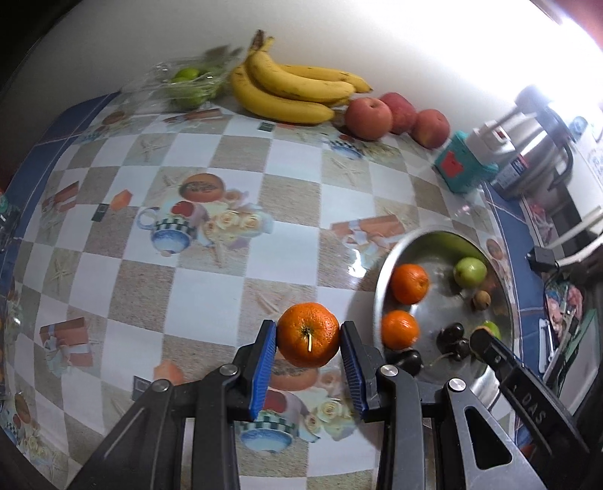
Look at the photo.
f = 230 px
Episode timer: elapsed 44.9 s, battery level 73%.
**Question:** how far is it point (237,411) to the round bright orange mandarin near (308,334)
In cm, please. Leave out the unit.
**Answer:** 6

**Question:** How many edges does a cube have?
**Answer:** 12 edges

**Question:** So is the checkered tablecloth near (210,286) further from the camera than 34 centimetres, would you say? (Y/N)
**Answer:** N

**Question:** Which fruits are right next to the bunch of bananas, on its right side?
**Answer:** The reddish apple-like or peach-like fruits are next to the bananas.

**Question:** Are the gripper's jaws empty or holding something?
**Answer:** Holding something

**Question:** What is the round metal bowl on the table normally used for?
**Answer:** It is normally used for holding or mixing food.

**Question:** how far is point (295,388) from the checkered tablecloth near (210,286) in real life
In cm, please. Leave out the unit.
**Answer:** 12

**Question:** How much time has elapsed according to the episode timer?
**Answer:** 44.9 s

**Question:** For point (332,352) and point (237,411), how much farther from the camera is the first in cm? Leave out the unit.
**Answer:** 5

